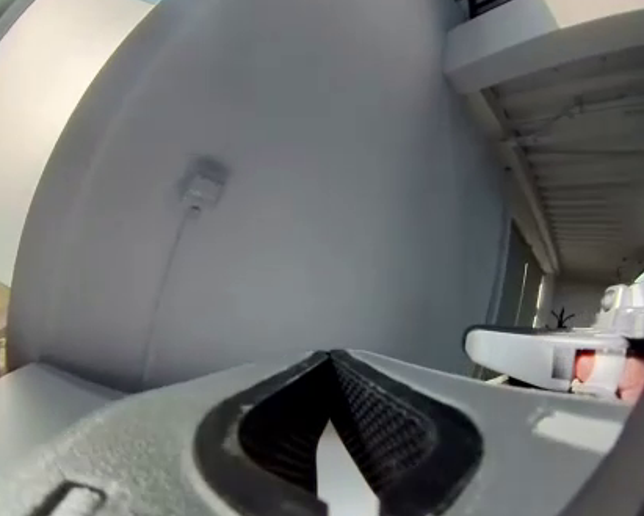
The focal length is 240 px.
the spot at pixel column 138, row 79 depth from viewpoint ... 0.393 m
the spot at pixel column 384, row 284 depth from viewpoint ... 0.863 m
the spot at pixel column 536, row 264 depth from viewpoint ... 3.170 m
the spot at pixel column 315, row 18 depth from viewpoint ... 0.597 m
